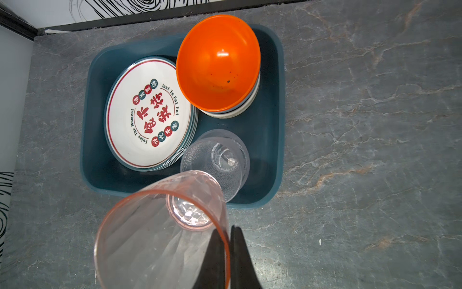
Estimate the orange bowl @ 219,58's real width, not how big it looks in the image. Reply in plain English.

I'd estimate 4.4 inches.

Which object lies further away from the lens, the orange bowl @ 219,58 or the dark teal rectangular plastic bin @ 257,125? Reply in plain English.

the dark teal rectangular plastic bin

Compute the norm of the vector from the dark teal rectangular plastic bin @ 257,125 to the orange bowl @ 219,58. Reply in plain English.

Looks like 4.8 inches.

